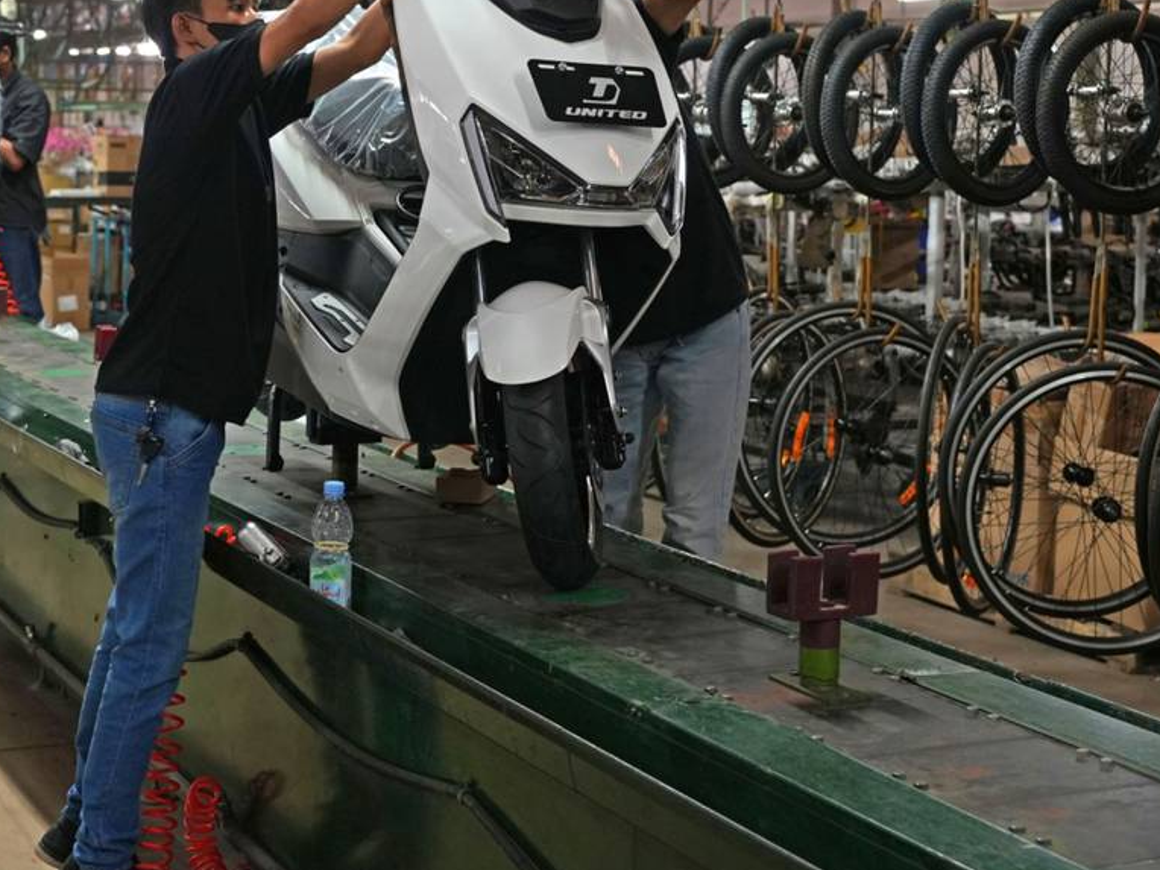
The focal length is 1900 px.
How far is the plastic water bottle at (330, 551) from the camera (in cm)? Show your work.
Endpoints: (333, 478), (328, 600)
Real size ≈ 20.9 cm
Size in the image = √((333 − 328)² + (600 − 478)²) = 122 px
Depth = focal length × real size ÷ size in the image = 1900 × 20.9 ÷ 122 = 325.5 cm
